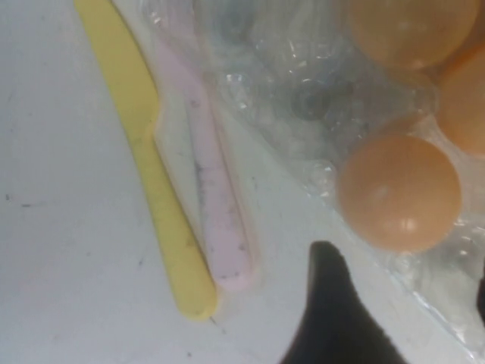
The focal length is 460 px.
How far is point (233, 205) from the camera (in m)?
0.223
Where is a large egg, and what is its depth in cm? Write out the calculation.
Pixel: (462, 108)
Endpoints: (461, 60), (461, 149)
Size in pixels = 149 - 60 = 89 px
Actual size ≈ 3.1 cm
Depth = focal length × actual size / size in pixels = 460 × 3.1 / 89 = 16.0 cm
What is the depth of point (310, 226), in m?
0.220
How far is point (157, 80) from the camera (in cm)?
22.0
